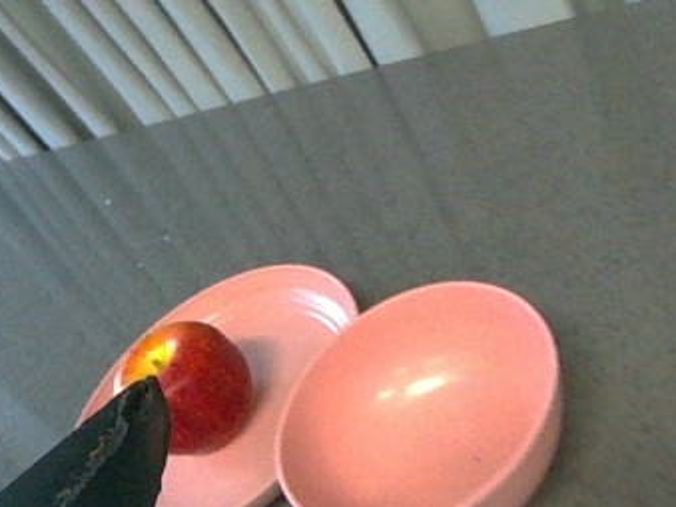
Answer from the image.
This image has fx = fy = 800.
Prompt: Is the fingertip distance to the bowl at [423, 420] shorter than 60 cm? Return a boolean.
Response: True

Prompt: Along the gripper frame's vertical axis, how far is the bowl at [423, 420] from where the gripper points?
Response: Down 21.8 cm

